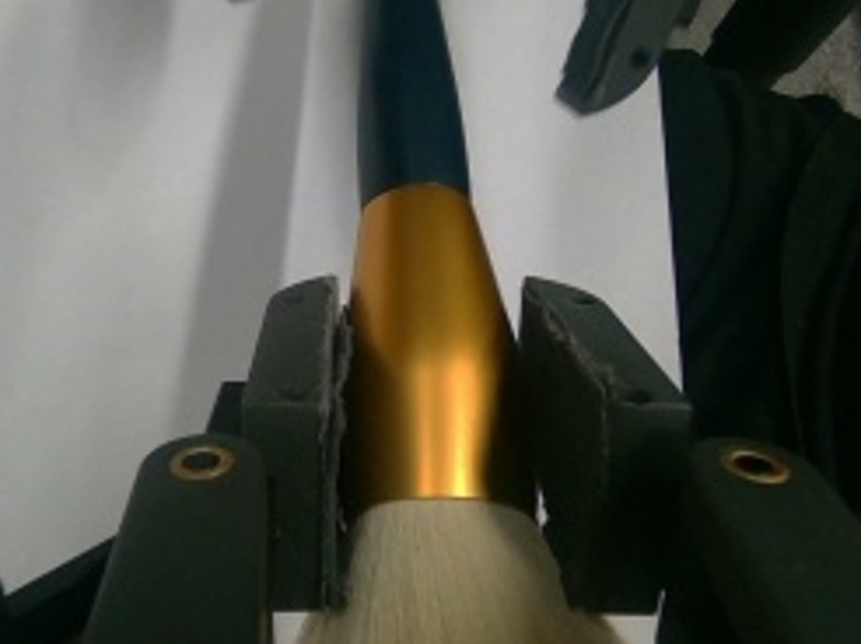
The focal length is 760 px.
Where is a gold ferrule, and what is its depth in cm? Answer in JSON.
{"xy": [432, 446], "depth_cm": 7.3}
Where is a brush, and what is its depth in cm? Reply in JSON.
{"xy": [460, 635], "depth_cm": 6.0}
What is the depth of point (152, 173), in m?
0.171
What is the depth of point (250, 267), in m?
0.171
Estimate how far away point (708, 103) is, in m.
0.360
